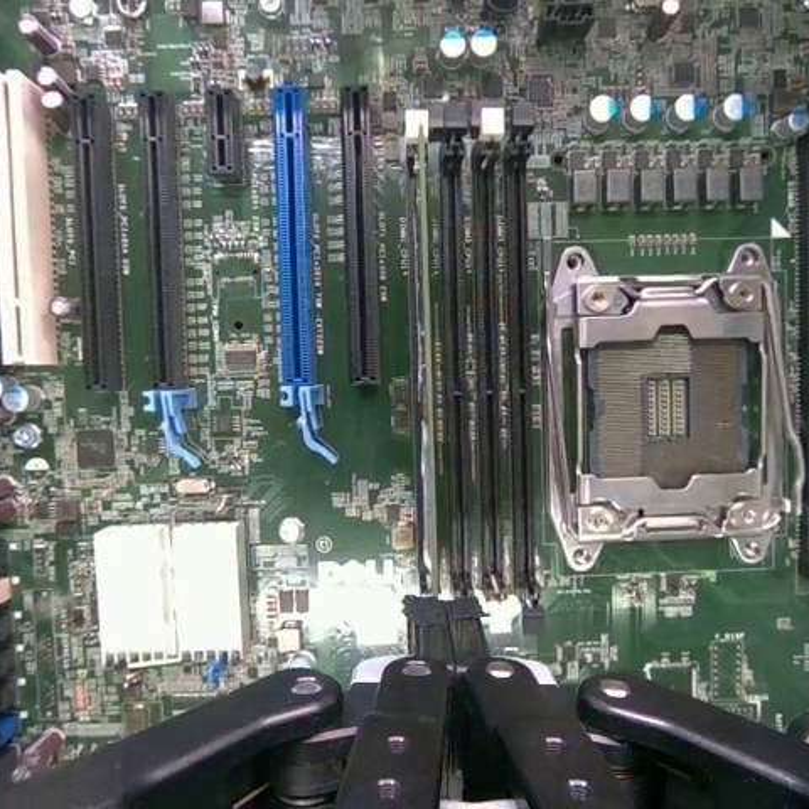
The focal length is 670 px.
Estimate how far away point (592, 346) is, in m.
0.207
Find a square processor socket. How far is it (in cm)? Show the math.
Pixel: (681, 412)
Edge pixels: (665, 277), (678, 538)
Span in the image = sqrt((678 - 665)**2 + (538 - 277)**2) = 261 px
Actual span ~ 8.3 cm
Depth = focal length * actual span / span in the image = 670 * 8.3 / 261 = 21.3 cm
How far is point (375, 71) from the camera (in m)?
0.208
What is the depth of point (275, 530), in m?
0.214
